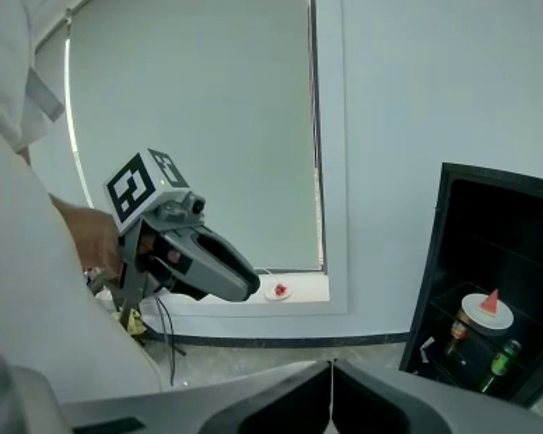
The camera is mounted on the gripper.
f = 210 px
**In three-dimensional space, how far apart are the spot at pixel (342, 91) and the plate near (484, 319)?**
908 millimetres

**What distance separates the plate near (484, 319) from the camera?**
317 millimetres

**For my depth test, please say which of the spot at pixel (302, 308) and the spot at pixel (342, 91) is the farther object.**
the spot at pixel (302, 308)

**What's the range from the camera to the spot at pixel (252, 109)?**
946 millimetres

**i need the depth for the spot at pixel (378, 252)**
869 millimetres

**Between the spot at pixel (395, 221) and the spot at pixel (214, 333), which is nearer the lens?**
the spot at pixel (395, 221)

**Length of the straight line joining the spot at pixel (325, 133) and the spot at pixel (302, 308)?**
855 millimetres

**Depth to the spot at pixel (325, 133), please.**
809 millimetres

